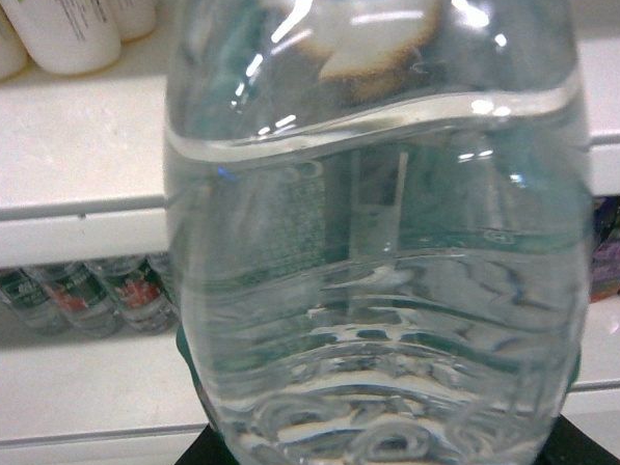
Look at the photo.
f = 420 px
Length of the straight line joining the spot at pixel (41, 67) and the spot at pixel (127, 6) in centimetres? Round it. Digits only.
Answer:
9
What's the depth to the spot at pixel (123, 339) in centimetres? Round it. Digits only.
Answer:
50
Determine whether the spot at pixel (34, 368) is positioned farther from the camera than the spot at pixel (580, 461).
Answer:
Yes.
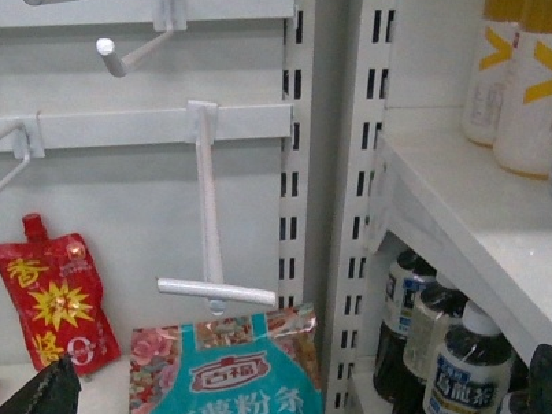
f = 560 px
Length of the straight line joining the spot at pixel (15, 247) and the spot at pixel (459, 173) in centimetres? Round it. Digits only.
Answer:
41
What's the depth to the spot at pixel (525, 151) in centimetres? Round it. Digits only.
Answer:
43
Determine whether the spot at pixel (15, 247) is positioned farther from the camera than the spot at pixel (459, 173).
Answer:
Yes.
